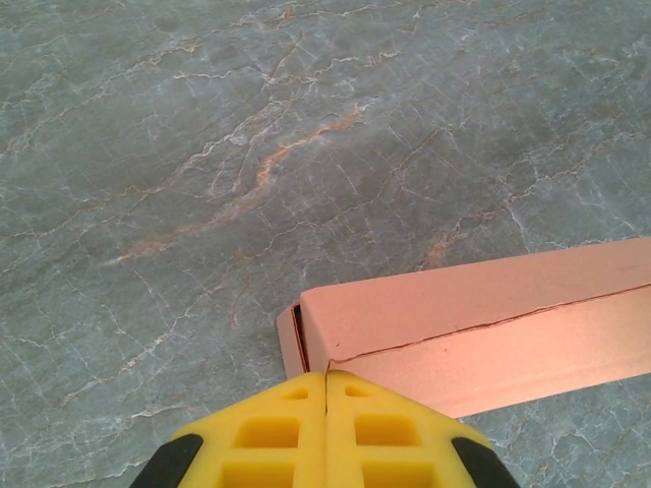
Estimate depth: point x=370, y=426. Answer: Depth: 7.2 centimeters.
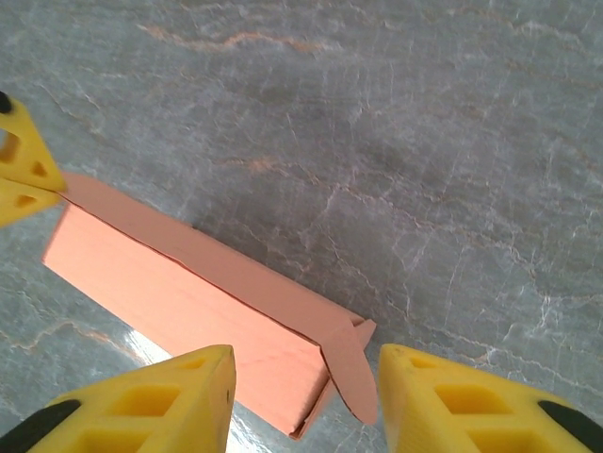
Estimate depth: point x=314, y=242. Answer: Depth: 25.5 centimeters.
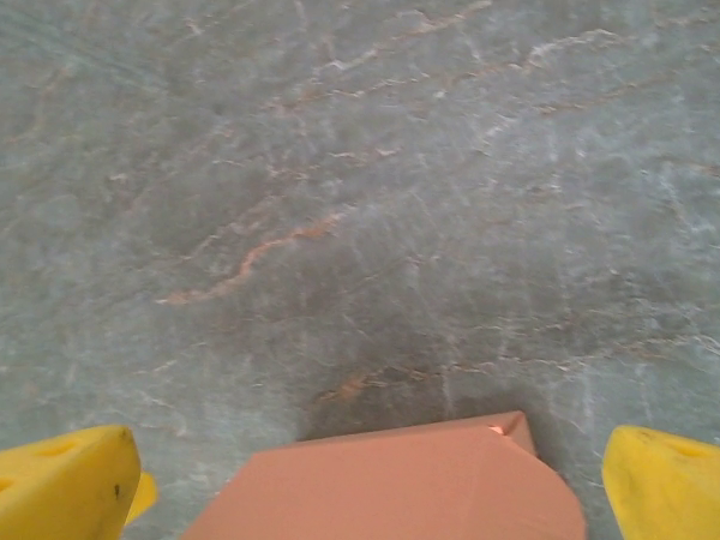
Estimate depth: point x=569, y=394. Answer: Depth: 22.1 centimeters.
